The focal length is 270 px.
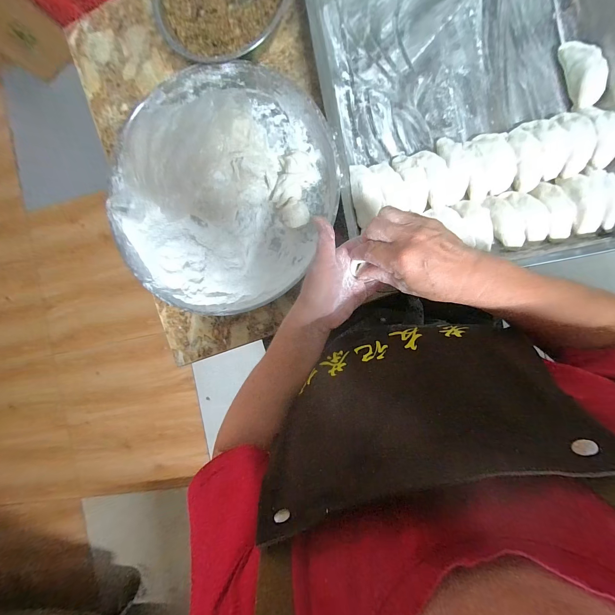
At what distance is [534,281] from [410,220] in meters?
0.134

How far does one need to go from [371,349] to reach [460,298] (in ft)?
0.355

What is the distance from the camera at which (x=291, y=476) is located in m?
0.230

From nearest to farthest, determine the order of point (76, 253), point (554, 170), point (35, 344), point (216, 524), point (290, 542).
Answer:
point (290, 542), point (216, 524), point (554, 170), point (76, 253), point (35, 344)

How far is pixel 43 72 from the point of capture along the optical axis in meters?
1.029

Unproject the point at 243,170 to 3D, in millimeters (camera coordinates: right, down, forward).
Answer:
(-98, -208, 412)

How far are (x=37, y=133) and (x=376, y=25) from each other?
4.628 feet

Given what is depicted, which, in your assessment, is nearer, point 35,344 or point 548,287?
point 548,287

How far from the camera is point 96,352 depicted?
1111 mm

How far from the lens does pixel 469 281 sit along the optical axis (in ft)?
0.860

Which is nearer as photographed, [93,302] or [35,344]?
[93,302]

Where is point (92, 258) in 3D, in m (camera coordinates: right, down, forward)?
(-0.855, -0.194, 1.076)

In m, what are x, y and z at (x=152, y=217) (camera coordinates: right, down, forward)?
(-0.284, -0.165, 0.496)

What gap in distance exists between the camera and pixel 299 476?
0.227 m

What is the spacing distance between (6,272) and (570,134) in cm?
185.9

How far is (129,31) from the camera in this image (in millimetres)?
508

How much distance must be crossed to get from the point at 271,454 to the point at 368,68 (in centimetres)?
57.4

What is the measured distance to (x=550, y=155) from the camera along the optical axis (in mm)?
374

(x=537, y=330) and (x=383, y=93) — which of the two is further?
(x=383, y=93)

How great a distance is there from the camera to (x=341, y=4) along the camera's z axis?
1.438 feet

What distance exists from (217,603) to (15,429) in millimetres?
1633

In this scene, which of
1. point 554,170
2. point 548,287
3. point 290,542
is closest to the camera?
point 290,542

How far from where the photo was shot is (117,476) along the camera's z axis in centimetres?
115.9
